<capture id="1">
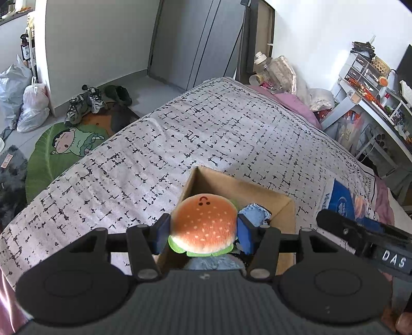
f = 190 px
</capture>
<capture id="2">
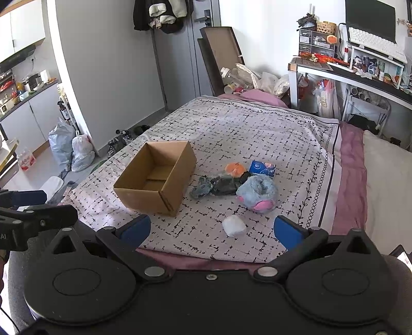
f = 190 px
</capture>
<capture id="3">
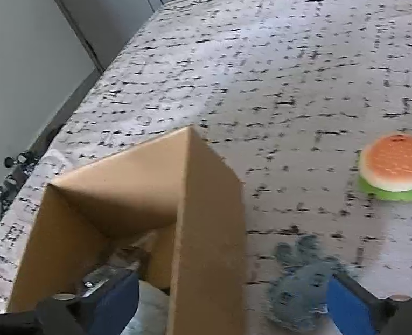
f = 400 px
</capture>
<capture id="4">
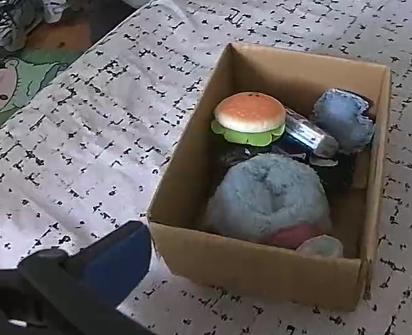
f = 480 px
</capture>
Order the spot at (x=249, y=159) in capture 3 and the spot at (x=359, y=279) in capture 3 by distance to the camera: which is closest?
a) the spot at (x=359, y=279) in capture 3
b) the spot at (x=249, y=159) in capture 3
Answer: a
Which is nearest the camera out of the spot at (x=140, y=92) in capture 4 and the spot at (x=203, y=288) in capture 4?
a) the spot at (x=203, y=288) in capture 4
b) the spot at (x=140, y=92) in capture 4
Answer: a
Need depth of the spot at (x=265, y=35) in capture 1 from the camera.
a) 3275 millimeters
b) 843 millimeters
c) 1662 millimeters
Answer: b
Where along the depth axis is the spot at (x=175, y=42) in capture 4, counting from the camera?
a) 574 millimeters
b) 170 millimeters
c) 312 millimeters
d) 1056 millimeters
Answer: a
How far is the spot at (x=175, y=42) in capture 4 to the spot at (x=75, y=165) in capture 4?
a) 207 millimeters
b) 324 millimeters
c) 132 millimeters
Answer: a
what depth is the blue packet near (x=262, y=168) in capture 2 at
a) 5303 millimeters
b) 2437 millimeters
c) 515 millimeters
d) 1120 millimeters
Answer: c
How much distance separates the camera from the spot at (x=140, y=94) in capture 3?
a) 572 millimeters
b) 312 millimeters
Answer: a
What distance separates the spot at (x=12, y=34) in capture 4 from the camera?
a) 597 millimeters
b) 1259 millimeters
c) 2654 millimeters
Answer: b
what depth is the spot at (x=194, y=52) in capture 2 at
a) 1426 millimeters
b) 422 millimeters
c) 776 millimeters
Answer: a
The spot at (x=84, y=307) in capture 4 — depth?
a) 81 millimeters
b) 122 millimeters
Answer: a
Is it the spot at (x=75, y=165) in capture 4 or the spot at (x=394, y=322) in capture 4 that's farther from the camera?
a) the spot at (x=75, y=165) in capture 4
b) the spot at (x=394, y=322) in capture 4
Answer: a
